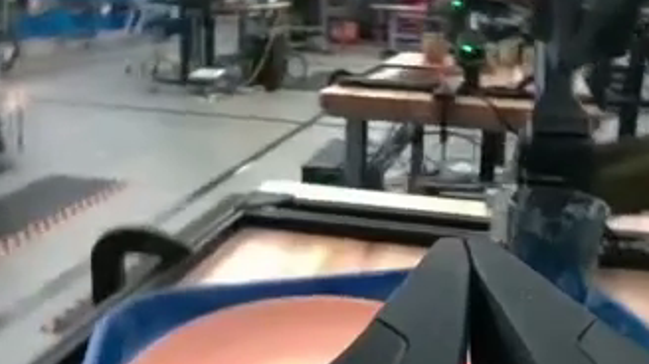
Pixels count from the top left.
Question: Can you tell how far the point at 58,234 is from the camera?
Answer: Roughly 3.00 metres.

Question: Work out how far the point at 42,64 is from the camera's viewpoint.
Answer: Roughly 6.16 metres.

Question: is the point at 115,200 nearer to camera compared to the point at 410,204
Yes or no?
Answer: No.

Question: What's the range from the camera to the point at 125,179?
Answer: Roughly 3.70 metres.

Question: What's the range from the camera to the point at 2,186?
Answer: Roughly 3.60 metres.

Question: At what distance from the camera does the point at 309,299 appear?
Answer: Roughly 0.56 metres.

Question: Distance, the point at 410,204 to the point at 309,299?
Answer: Roughly 0.34 metres.

